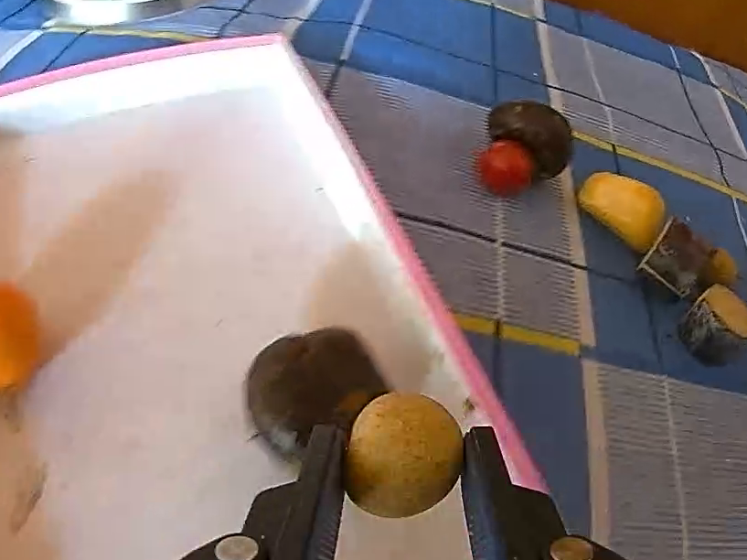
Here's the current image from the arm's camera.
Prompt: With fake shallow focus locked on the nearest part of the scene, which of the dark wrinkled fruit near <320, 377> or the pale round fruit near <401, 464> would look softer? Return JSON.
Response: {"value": "the dark wrinkled fruit"}

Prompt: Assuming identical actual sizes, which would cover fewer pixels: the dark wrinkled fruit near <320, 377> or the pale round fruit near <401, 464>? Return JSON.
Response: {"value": "the dark wrinkled fruit"}

